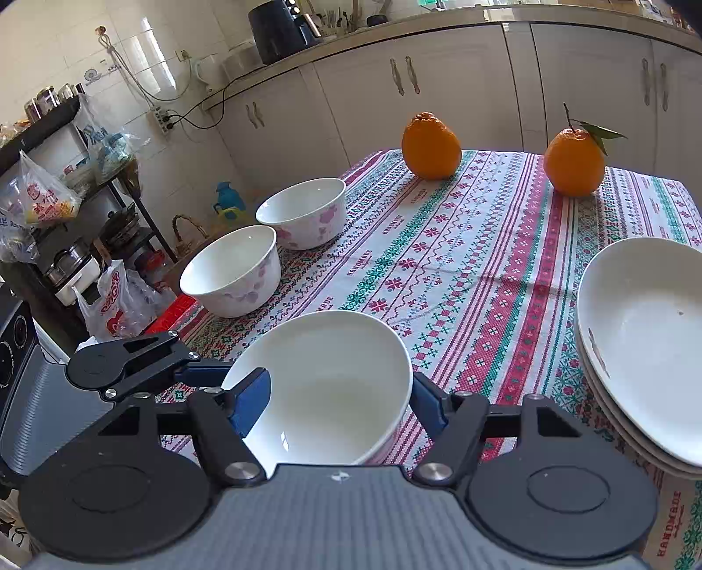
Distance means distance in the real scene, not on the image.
d(the spot at pixel (370,112), the spot at pixel (507,185)):
36.8 inches
camera depth of the spot at pixel (224,122):
61.2 inches
the spot at pixel (370,112) z-depth:
42.9 inches
the spot at pixel (232,175) camera distance:
69.9 inches
further back: the spot at pixel (507,185) or the spot at pixel (97,201):
the spot at pixel (97,201)
the spot at pixel (556,376) distance from viewpoint:
6.8 inches
lens-to-spot at pixel (436,144) distance:
14.5 inches
